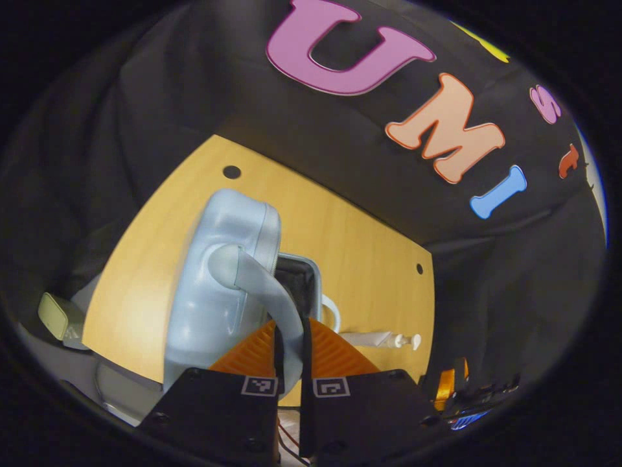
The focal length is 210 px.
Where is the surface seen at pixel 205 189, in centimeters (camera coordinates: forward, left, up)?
(47.1, 26.8, 13.1)

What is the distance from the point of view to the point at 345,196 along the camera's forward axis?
2.281ft

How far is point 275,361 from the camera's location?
8.1cm

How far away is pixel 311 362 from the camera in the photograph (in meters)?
0.082

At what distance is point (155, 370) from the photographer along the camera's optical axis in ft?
0.737

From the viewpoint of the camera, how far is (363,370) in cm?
7.4

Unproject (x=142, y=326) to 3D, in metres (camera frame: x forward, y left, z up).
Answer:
(0.259, 0.319, -0.202)

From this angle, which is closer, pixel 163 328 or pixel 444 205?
pixel 163 328

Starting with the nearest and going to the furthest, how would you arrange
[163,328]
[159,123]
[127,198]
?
[163,328], [159,123], [127,198]

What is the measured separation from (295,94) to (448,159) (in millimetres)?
443

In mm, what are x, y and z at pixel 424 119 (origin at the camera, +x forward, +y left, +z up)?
(371, -277, 309)

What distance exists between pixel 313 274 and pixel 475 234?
748 mm

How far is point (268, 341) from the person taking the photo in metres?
0.100

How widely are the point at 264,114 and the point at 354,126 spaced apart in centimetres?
23.9

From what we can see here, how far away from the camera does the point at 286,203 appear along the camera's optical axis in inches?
23.00

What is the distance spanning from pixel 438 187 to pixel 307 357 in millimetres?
663

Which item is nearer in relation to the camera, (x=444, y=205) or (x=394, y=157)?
(x=394, y=157)

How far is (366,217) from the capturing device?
2.427 ft

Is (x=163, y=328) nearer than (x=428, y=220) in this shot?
Yes

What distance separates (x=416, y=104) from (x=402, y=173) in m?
0.248

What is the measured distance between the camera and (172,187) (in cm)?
42.1

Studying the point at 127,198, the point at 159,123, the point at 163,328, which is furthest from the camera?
the point at 127,198

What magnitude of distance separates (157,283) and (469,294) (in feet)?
3.817
